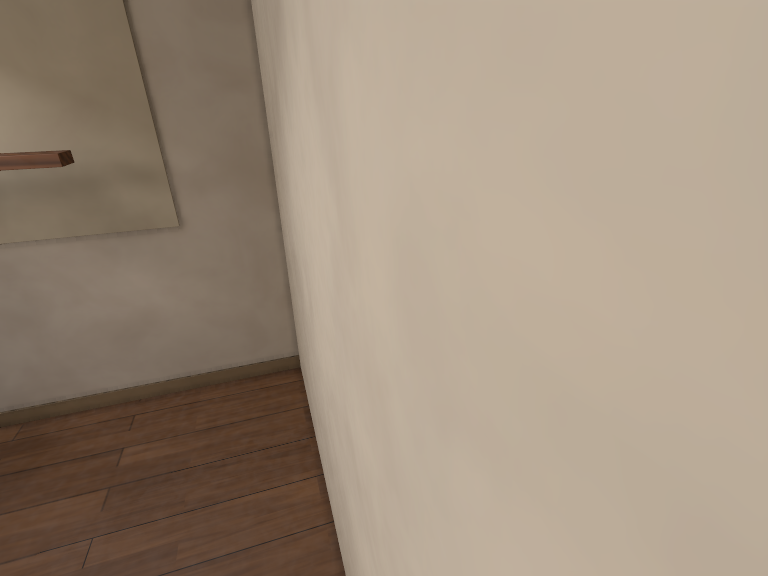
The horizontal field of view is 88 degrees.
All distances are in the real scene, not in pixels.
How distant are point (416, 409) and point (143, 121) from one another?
202.0 centimetres

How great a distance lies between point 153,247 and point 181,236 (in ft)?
0.481

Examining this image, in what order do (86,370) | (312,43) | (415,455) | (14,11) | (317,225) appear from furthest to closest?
(86,370)
(14,11)
(317,225)
(312,43)
(415,455)

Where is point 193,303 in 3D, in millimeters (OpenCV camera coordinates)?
(-1059, 86, 2205)

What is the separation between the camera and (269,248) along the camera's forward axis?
7.251ft

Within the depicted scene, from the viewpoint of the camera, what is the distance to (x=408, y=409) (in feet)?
1.144

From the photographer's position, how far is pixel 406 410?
35.5 cm

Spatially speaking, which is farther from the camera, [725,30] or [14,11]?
[14,11]

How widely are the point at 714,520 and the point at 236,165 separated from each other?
7.107 ft

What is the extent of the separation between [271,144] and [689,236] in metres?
2.031

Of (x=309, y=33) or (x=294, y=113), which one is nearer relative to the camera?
(x=309, y=33)

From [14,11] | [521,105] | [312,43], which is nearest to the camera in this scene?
[521,105]

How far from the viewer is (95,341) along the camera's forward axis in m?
2.127

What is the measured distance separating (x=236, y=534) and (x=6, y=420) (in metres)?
1.568

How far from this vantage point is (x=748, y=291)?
86mm

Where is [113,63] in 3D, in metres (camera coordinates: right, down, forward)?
(-1.140, -0.946, 1.672)

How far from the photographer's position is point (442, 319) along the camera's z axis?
0.247 m

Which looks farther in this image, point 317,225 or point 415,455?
point 317,225

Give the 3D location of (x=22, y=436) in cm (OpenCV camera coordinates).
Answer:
(-189.9, 78.0, 208.4)

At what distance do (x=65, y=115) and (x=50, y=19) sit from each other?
0.349 meters

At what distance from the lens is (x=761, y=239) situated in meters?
0.082

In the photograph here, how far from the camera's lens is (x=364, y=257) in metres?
0.422

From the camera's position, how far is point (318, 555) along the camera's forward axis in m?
1.511
